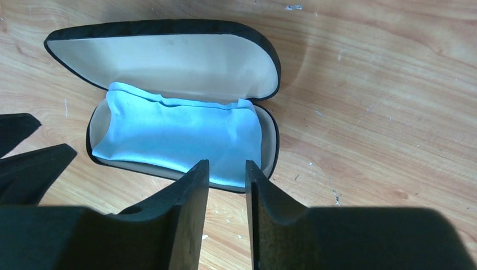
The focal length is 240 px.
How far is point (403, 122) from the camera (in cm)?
14.5
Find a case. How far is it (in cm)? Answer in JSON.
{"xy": [202, 60], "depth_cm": 15.5}
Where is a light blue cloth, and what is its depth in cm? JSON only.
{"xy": [169, 132], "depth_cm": 18.6}
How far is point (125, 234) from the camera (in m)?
0.045
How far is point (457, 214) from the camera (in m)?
0.158
